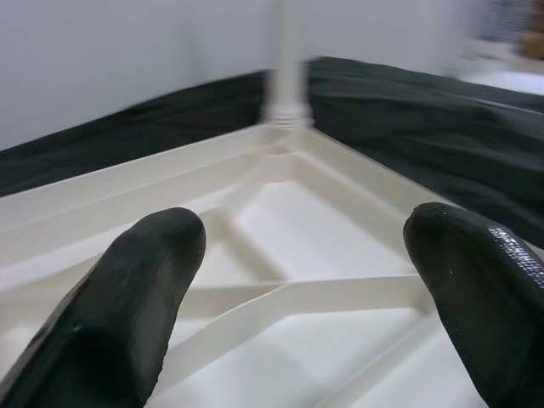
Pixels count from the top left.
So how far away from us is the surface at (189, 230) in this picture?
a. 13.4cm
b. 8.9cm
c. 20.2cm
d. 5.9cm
b.
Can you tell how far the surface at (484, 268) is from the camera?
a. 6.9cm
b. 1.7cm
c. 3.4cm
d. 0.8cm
a.
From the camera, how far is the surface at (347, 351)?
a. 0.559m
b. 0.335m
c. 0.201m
c.
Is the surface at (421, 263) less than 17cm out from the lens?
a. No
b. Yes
b.
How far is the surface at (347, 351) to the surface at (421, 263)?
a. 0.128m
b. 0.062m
a.
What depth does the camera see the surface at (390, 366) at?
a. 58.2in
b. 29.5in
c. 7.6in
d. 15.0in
c.
